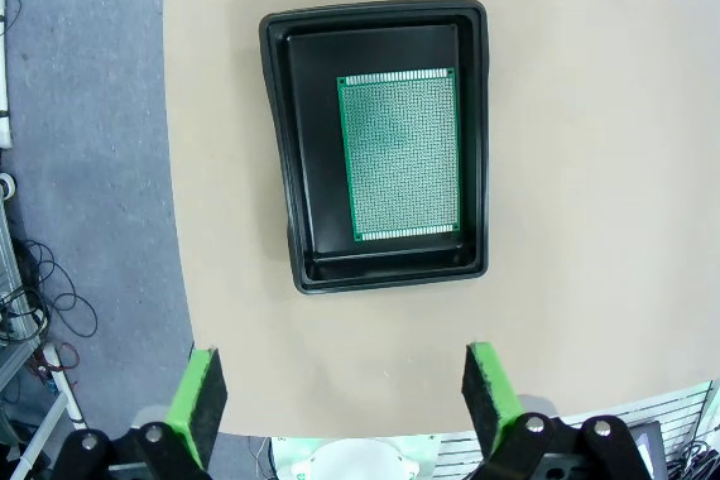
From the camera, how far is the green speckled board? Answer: Looks like 30.2cm.
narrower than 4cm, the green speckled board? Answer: no
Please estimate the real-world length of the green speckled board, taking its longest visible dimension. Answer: Estimated 11.8cm.
